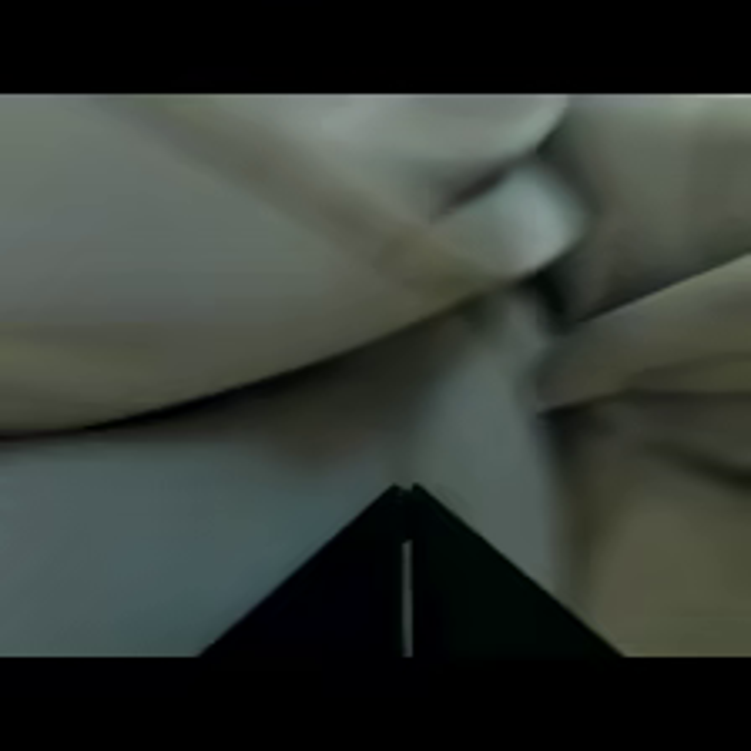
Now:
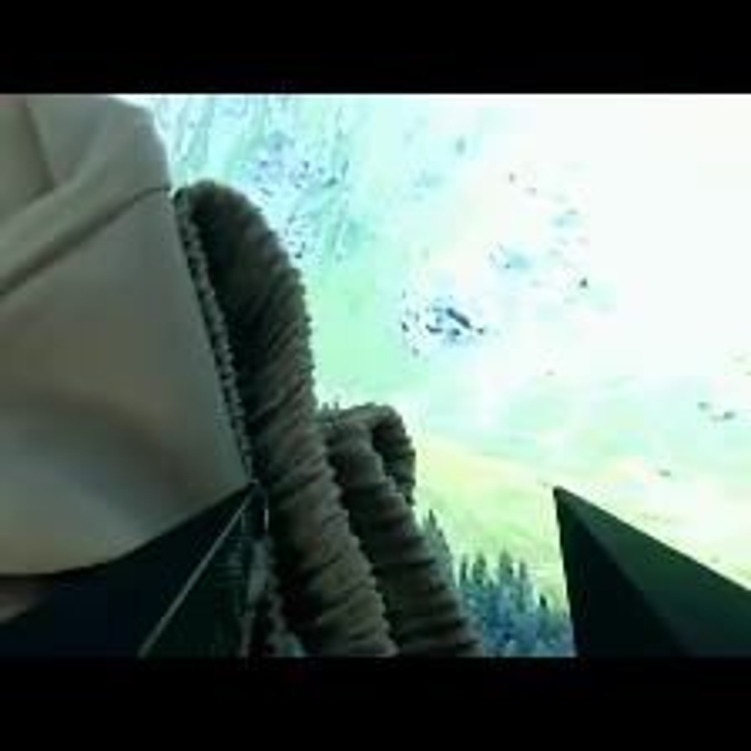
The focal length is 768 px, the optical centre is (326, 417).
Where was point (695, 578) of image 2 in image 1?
on the gripper
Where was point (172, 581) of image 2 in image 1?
on the gripper
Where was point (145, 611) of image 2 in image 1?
on the gripper
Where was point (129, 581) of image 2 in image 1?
on the gripper
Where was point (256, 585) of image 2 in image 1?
moved
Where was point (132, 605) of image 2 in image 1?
on the gripper
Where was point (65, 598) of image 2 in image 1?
on the gripper
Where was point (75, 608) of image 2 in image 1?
on the gripper
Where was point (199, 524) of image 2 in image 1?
on the gripper
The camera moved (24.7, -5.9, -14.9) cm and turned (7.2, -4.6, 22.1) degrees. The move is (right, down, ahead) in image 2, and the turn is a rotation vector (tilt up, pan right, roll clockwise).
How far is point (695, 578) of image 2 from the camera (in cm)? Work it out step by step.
Match in image 1: it moves with the camera, so can't triangulate
Depth by eye ≈ 12.1 cm
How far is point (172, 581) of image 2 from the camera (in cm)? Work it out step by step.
Match in image 1: it moves with the camera, so can't triangulate
Depth by eye ≈ 12.1 cm
